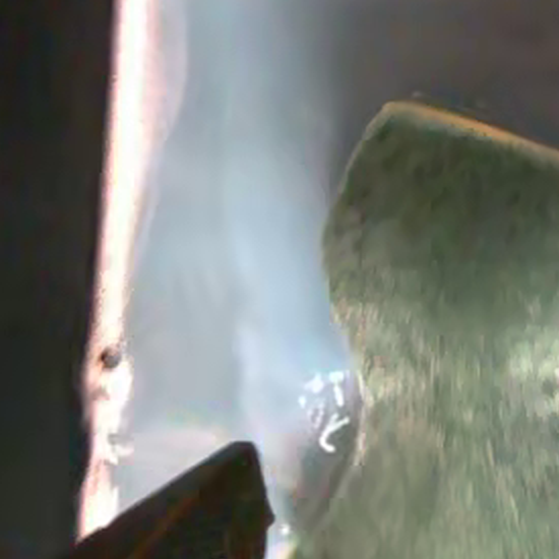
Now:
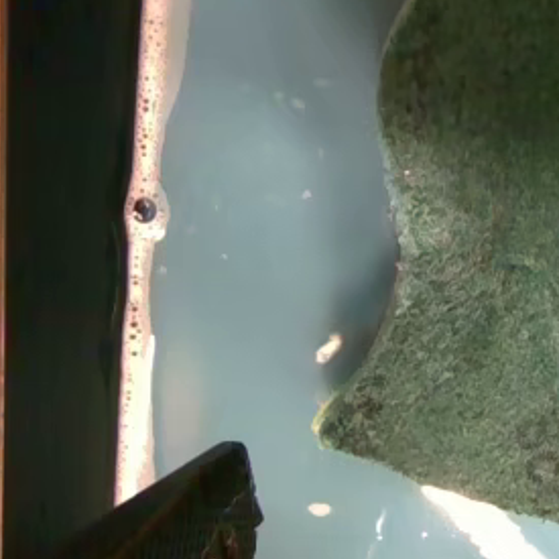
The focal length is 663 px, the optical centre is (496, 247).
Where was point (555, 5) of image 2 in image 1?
[479, 179]
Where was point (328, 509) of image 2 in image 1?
out of view
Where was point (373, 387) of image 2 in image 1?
[330, 540]
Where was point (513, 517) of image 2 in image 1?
out of view
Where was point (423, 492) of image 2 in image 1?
out of view
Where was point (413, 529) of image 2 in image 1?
out of view
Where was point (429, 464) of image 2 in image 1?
out of view
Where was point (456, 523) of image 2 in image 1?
out of view
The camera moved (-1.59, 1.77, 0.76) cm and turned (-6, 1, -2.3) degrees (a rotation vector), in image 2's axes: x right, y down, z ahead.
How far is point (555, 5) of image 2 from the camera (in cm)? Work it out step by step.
Same point in image 1: (479, 179)
Lens distortion: small
With the camera's turn undone = (479, 179) rotated by (6, -1, 2.3) degrees = (471, 107)
Shift in y = 107 − 5 = 102 px
Pixels from centre = 107 − 247 = -140 px
Depth = (focal length × move down − pixels from centre × move ahead) ÷ shift = (663 × 1.77 − (-140) × 0.76) ÷ 102 = (1173.51 − (-106.4)) ÷ 102 = 1279.91 ÷ 102 = 12.5 cm
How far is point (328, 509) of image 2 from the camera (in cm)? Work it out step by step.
Same point in image 1: out of view, so can't triangulate
Depth ≈ 17.5 cm
